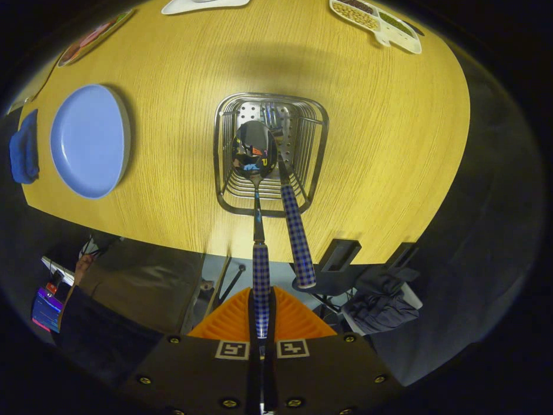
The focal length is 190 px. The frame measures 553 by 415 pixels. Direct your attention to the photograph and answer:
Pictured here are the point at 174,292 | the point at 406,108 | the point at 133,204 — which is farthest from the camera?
the point at 174,292

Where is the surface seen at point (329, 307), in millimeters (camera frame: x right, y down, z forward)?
(348, 711, 1028)

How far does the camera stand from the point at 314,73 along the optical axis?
17.1 cm

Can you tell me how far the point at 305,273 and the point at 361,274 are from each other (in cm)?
88.6

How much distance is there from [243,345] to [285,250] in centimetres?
26.9

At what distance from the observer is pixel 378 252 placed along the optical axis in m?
0.360

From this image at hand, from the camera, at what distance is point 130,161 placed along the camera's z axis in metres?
0.212

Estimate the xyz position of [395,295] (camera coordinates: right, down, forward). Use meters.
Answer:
(0.534, 0.434, 0.641)

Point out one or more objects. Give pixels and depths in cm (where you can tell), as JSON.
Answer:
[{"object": "holder", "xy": [302, 144], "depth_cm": 21.9}, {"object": "desk", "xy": [176, 83], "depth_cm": 16.3}, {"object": "spoon", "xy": [256, 170]}]

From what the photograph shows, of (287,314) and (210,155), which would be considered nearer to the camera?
(287,314)

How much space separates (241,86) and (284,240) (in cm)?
26.8

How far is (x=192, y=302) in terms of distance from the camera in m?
0.387

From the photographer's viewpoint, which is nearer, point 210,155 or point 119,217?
point 210,155

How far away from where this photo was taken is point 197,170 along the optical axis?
0.235 meters

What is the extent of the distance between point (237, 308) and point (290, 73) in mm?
262

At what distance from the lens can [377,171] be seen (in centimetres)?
25.1

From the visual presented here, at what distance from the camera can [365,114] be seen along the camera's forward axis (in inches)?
7.95

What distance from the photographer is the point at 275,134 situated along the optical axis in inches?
8.23
